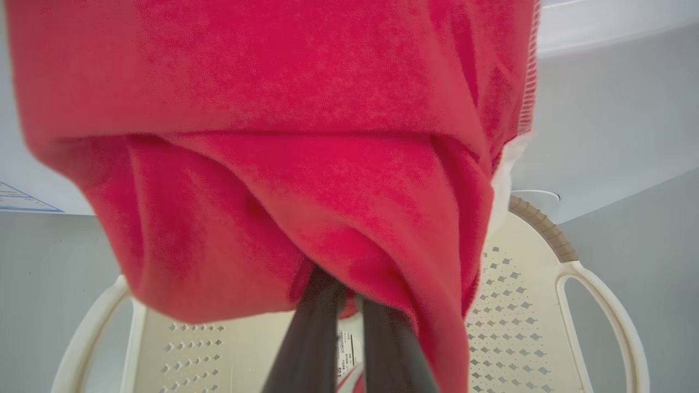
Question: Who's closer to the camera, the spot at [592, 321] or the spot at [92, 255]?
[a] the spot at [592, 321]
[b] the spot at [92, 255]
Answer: b

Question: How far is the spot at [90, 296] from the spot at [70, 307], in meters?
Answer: 0.018m

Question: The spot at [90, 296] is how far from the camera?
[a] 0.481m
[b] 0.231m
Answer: b

